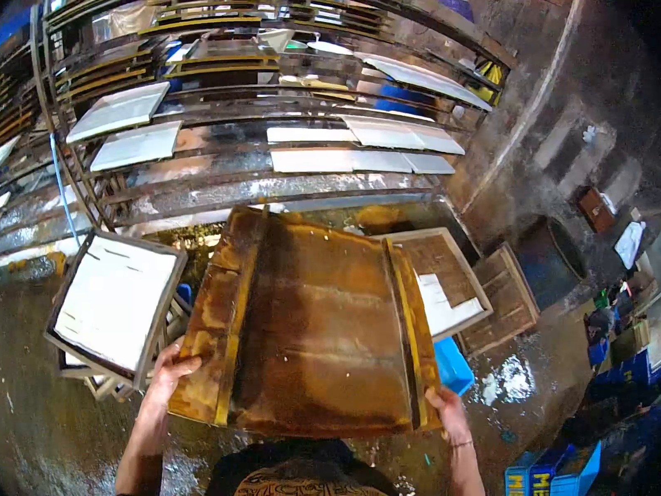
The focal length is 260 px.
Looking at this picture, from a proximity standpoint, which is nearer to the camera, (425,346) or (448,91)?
(425,346)

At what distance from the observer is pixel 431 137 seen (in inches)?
65.00

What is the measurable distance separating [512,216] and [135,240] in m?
2.748

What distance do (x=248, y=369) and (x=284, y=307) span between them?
0.138 meters

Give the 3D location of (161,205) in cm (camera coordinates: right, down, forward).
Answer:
(-135.3, -35.4, 171.4)

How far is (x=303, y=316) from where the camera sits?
46.2 cm

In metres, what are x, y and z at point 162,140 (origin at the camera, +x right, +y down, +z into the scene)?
(-0.880, -0.578, 1.047)

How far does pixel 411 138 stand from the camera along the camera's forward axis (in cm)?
160.4

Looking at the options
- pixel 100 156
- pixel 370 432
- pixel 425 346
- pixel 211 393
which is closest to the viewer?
pixel 211 393

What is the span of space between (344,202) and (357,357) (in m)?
1.902

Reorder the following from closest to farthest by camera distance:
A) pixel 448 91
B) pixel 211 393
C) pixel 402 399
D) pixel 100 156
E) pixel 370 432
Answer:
pixel 211 393 < pixel 370 432 < pixel 402 399 < pixel 100 156 < pixel 448 91

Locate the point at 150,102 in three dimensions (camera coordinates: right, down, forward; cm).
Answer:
(-90.2, -75.7, 90.4)

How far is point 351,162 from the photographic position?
5.616 ft

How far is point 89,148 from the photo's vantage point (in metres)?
0.954

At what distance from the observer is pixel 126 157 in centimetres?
97.0

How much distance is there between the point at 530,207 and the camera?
5.416 ft

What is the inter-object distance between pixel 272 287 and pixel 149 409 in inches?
12.84

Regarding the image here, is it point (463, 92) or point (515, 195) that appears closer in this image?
point (463, 92)

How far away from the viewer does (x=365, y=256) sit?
65.9cm

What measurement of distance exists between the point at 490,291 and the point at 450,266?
1.652 ft

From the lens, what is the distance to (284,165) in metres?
1.512

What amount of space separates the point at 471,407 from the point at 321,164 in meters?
1.970

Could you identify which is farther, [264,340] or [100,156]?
[100,156]
